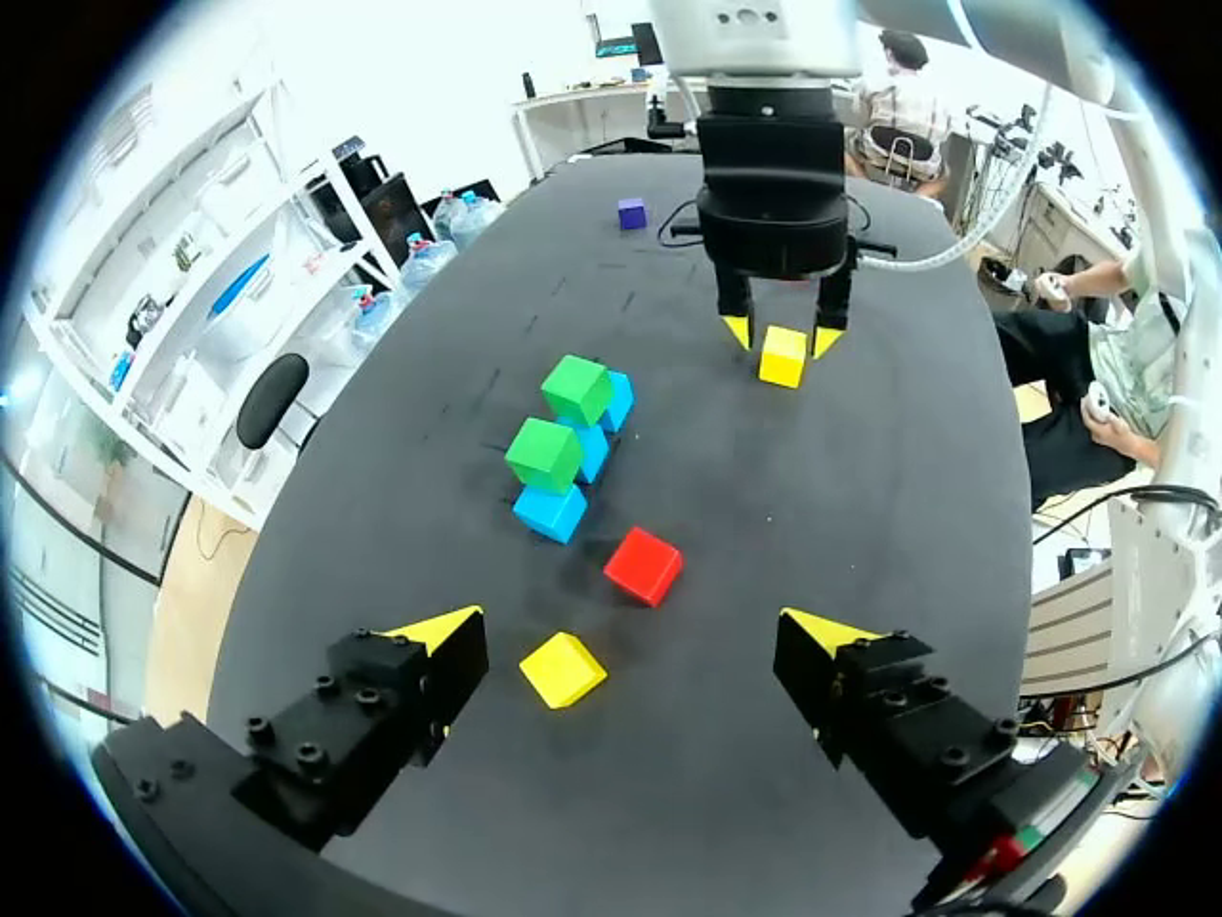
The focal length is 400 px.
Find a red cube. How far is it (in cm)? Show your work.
Pixel: (644, 566)
Edges: (617, 548), (671, 584)
Size in pixels = sqrt((671 - 617)^2 + (584 - 548)^2) = 65 px
Actual size ≈ 3.4 cm
Distance from the camera = focal length * actual size / size in pixels = 400 * 3.4 / 65 = 20.9 cm
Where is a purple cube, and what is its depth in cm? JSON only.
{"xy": [631, 214], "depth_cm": 40.7}
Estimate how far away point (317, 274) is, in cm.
107.6
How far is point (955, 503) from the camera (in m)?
0.211
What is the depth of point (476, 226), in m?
1.415
